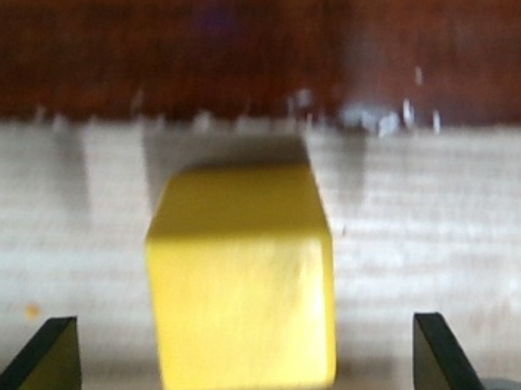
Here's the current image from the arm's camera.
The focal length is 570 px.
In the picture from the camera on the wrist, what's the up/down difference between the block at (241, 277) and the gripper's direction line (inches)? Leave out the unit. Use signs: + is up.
0.8
